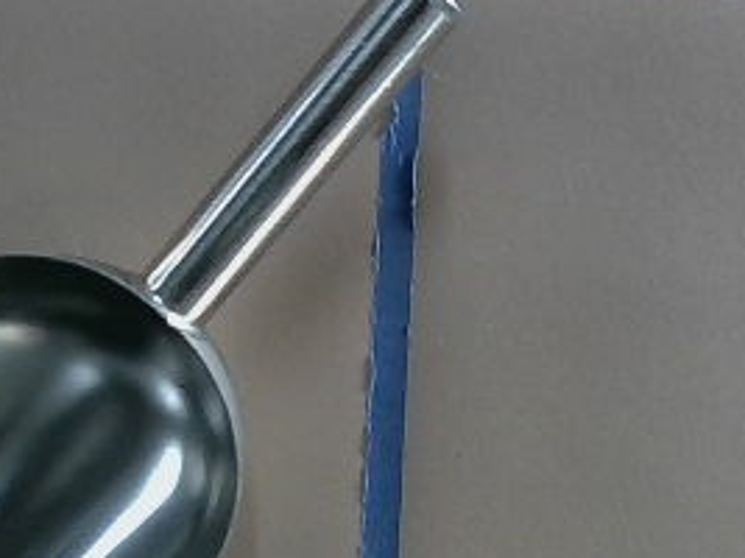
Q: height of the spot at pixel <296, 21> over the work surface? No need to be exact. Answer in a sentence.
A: Relative to the work surface, the height of the spot at pixel <296, 21> is 0 cm.
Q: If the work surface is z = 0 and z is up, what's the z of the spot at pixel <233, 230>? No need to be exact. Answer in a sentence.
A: Measured up from the work surface, the spot at pixel <233, 230> is at 5 cm.
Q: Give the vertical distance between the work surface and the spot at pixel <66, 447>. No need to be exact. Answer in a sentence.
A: Relative to the work surface, the height of the spot at pixel <66, 447> is 4 cm.
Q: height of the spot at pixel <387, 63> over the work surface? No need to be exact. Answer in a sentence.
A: Measured up from the work surface, the spot at pixel <387, 63> is at 6 cm.
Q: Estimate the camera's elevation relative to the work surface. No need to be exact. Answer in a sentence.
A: The camera is 35 cm above the work surface.
